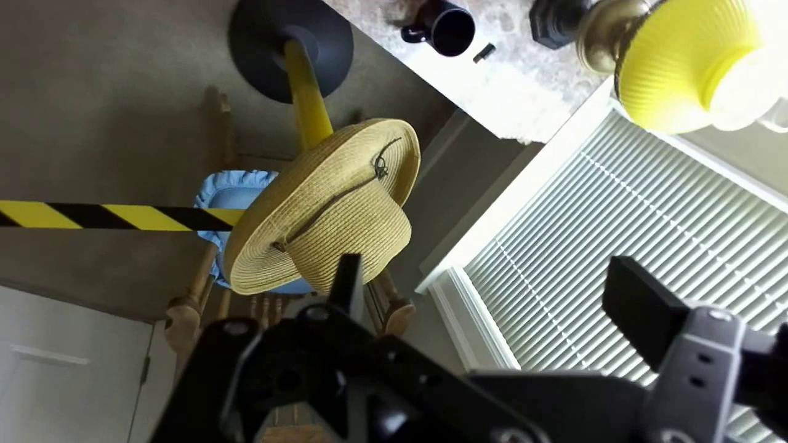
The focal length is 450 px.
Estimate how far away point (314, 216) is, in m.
0.513
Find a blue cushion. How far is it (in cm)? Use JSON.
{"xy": [231, 189], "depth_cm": 104.8}
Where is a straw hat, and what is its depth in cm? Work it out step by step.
Position in the image: (324, 214)
Opposite edges: (282, 170), (384, 267)
Span in pixels = √((384 − 282)² + (267 − 170)²) = 141 px
Actual span ≈ 16.4 cm
Distance from the camera = focal length × actual span ÷ span in pixels = 450 × 16.4 ÷ 141 = 52.3 cm
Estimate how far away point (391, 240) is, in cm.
53.9
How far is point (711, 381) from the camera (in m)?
0.085
